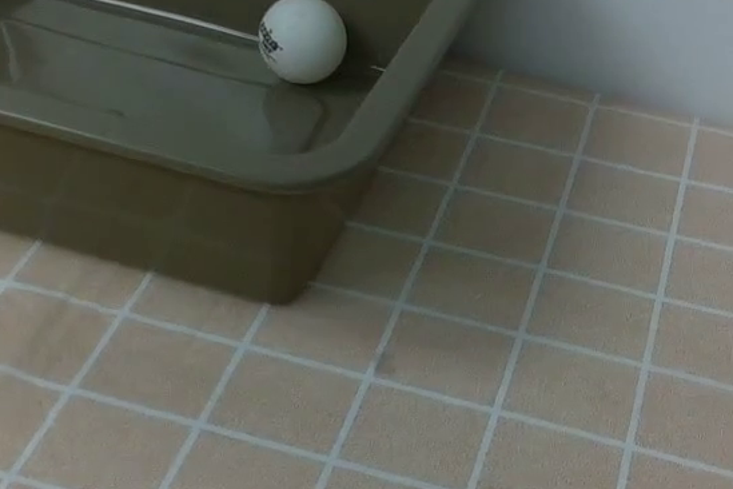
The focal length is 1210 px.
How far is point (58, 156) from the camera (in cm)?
41.4
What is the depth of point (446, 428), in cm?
42.1
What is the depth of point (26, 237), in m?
0.474
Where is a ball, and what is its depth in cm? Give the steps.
Pixel: (299, 36)
Edge pixels: (270, 7), (333, 70)
Size in pixels = sqrt((333 - 270)^2 + (70 - 7)^2) = 89 px
Actual size ≈ 4.0 cm
Distance = focal length * actual size / size in pixels = 1210 * 4.0 / 89 = 54.4 cm
